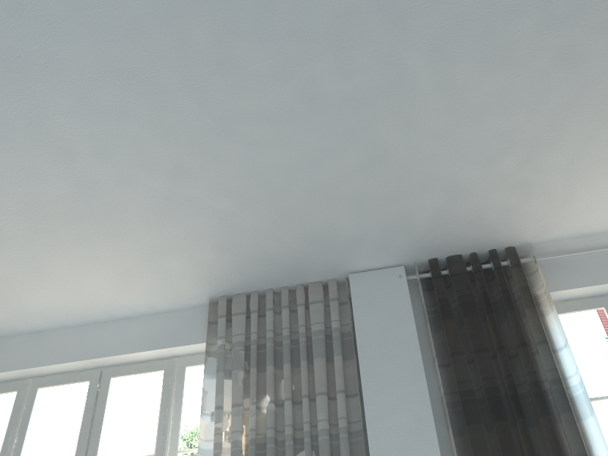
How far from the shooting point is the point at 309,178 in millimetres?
3753

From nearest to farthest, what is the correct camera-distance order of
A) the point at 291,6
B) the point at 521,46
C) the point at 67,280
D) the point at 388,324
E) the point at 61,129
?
the point at 291,6
the point at 521,46
the point at 61,129
the point at 388,324
the point at 67,280

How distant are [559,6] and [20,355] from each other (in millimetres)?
4032

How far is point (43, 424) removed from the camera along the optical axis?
4281 mm

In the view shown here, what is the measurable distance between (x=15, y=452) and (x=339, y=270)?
7.91 ft

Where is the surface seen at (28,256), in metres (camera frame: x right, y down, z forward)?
(-1.75, 0.18, 4.13)

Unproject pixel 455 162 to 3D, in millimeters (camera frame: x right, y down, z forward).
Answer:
(860, -371, 3718)

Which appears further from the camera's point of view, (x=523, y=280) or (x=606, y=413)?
(x=523, y=280)

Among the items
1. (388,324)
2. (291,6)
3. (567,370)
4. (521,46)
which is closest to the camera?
(291,6)

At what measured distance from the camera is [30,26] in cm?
301

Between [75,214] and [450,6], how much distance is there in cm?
239

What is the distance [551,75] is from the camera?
3325 mm

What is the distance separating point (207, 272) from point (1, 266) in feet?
4.30

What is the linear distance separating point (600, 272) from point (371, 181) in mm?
1642

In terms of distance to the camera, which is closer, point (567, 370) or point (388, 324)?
point (567, 370)

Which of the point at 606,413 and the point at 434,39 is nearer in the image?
the point at 434,39

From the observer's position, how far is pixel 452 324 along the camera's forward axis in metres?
3.94

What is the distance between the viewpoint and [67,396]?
14.4 ft

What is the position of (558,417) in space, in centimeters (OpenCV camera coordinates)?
(139, 104, 353)

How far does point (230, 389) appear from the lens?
4041mm

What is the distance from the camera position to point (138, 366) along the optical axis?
4.45 metres

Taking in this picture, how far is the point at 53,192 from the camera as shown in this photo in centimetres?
375

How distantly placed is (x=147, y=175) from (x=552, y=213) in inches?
97.3
